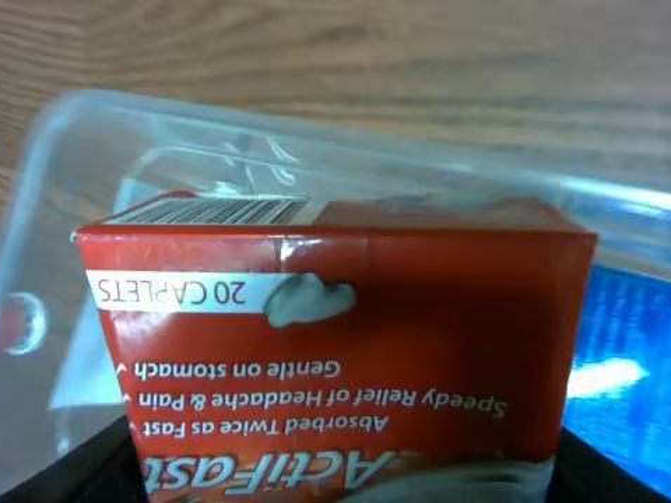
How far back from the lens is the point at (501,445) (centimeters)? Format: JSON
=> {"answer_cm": 7}
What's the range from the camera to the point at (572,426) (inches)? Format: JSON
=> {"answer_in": 6}
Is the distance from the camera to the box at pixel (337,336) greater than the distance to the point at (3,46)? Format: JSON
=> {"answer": false}
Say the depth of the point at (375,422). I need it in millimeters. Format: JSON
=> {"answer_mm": 65}
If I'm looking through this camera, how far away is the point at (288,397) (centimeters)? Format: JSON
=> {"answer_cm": 6}
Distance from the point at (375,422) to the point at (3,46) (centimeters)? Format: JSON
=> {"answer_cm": 36}
